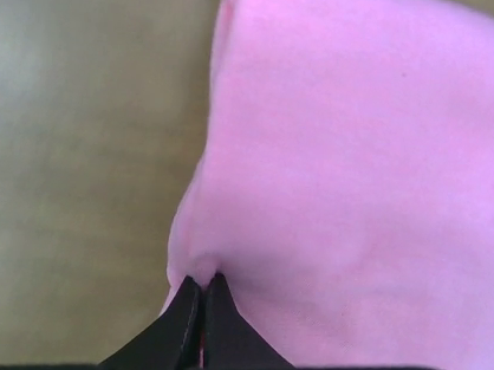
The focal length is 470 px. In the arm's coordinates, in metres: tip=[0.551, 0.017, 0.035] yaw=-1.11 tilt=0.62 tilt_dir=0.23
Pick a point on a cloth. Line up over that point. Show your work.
Cloth: at (390, 200)
Where the gripper would land: (202, 270)
Error right in the picture ≈ 0.058 m
Error up in the picture ≈ 0.026 m
Picture right, in the arm's axes = (cos(yaw), sin(yaw)) = (cos(-1.11), sin(-1.11)) = (0.445, -0.896)
Picture up, in the arm's axes = (-sin(yaw), cos(yaw)) = (0.896, 0.445)
Move = error right × picture right + error up × picture up = 0.058 × (0.445, -0.896) + 0.026 × (0.896, 0.445) = (0.049, -0.040) m
Target = tip + move = (0.551, 0.017) + (0.049, -0.040) = (0.600, -0.023) m
Length of the move = √(0.049² + (-0.040)²) = 0.063 m
Lined up before the move (within 0.02 m)? 0.063 ≥ 0.02, so no
